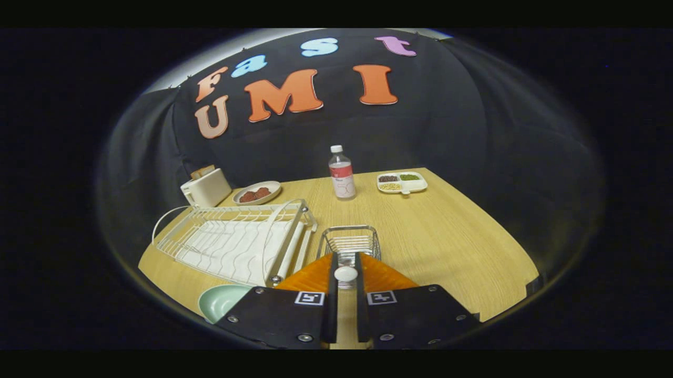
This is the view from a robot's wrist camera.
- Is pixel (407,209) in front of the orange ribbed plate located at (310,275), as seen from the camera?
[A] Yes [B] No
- B
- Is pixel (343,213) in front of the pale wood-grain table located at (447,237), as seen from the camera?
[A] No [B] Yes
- A
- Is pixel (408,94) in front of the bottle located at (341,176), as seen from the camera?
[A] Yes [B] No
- B
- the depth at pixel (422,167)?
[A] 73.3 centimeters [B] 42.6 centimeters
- A
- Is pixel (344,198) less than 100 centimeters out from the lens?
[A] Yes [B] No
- A
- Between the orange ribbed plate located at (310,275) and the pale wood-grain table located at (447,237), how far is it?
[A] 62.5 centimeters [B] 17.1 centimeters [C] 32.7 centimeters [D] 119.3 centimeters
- C
